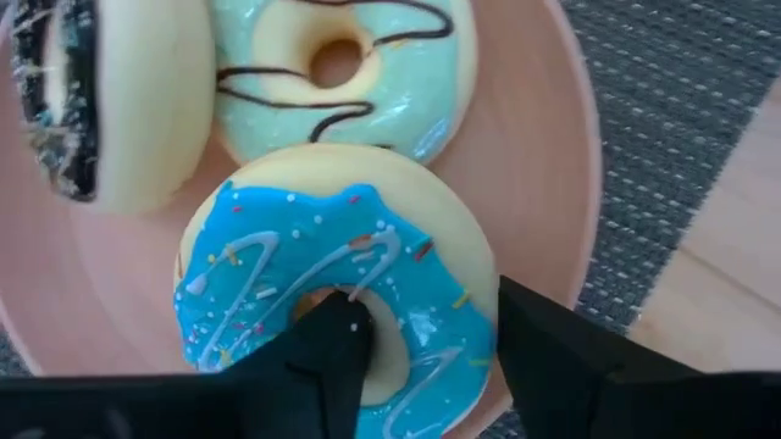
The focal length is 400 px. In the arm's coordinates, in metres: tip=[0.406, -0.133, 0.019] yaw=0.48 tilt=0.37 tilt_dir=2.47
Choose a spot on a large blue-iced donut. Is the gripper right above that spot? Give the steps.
Large blue-iced donut: pixel (336, 287)
Spot straight below the gripper: (430, 289)
Gap right in the image ≈ -0.019 m
Gap up in the image ≈ 0.005 m
Image right, in the arm's axes = (cos(yaw), sin(yaw)) = (cos(0.48), sin(0.48)) = (0.887, 0.462)
Image up, in the arm's axes = (-sin(yaw), cos(yaw)) = (-0.462, 0.887)
Move = gap right × image right + gap up × image up = -0.019 × (0.887, 0.462) + 0.005 × (-0.462, 0.887) = (-0.019, -0.004) m
New position = tip + move = (0.406, -0.133) + (-0.019, -0.004) = (0.387, -0.137) m
Distance to move = √((-0.019)² + (-0.004)²) = 0.019 m
Lined up (within 0.02 m)? 0.019 < 0.02, so yes
